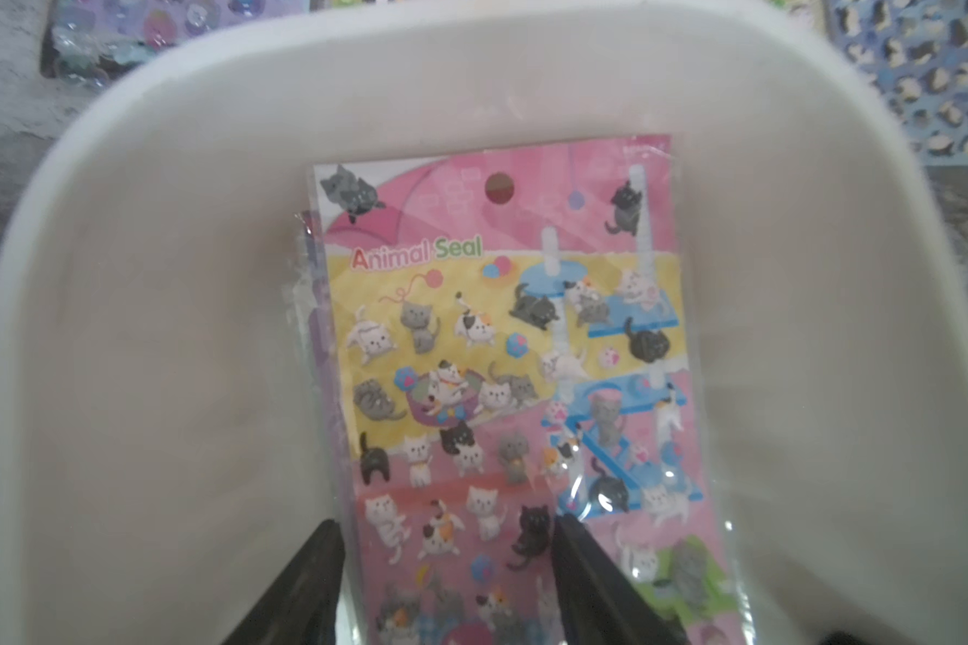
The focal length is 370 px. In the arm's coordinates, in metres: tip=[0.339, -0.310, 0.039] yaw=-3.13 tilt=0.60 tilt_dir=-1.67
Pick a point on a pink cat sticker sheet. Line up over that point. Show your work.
Pink cat sticker sheet: pixel (498, 269)
Spot straight below the gripper: (449, 531)
Offset right in the picture ≈ 0.012 m
Offset up in the picture ≈ 0.063 m
Picture right, in the arm's axes = (cos(yaw), sin(yaw)) = (cos(-3.13), sin(-3.13)) = (-1.000, -0.012)
Picture up, in the arm's axes = (-sin(yaw), cos(yaw)) = (0.012, -1.000)
Move = offset right * picture right + offset up * picture up = 0.012 * (-1.000, -0.012) + 0.063 * (0.012, -1.000) = (-0.011, -0.063) m
Goal = tip + move = (0.339, -0.310) + (-0.011, -0.063) = (0.328, -0.373) m
Distance to move = sqrt((-0.011)^2 + (-0.063)^2) = 0.064 m
Lined up before moving (within 0.02 m)? 0.064 >= 0.02, so no
